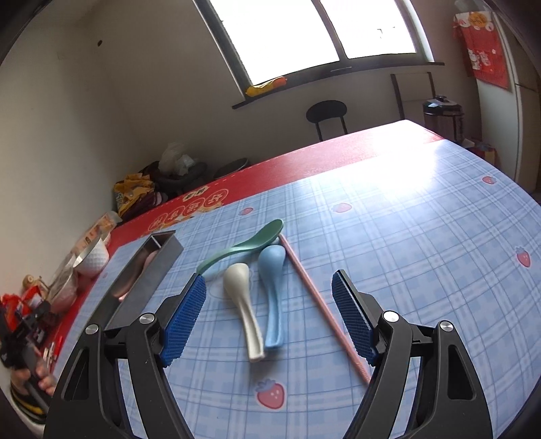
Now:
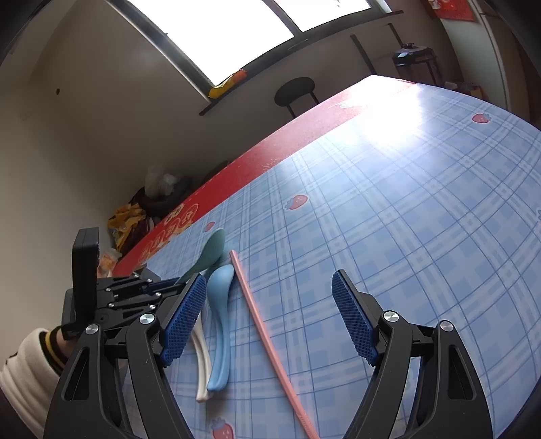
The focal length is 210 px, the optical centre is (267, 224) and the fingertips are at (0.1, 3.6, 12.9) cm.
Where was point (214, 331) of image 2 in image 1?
[263, 299]
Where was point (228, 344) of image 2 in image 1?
[281, 311]
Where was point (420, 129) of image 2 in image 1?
[443, 177]
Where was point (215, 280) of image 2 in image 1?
[268, 255]
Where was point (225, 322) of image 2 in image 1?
[278, 291]
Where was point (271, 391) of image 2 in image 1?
[327, 347]
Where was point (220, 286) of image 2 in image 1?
[275, 260]
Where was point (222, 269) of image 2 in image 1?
[273, 248]
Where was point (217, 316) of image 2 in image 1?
[271, 285]
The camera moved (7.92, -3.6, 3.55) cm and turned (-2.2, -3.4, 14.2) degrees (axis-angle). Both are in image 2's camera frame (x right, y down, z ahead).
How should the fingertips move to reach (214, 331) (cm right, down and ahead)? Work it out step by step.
Same point in image 1: (263, 299)
Lens distortion: too large to triangulate
Depth ≈ 18.5 cm
Right of the camera ≈ -5.3 cm
Down from the camera ≈ 10.7 cm
Offset = (right, down, depth) - fingertips = (-5.3, 10.7, 18.5) - (0.1, 3.6, 12.9) = (-5.4, 7.1, 5.6) cm
Between the fingers? no
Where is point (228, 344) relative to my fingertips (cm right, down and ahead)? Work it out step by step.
Same point in image 1: (281, 311)
Lens distortion: too large to triangulate
Depth ≈ 16.0 cm
Right of the camera ≈ -3.4 cm
Down from the camera ≈ 10.6 cm
Offset = (right, down, depth) - fingertips = (-3.4, 10.6, 16.0) - (0.1, 3.6, 12.9) = (-3.5, 7.0, 3.1) cm
Between the fingers? no
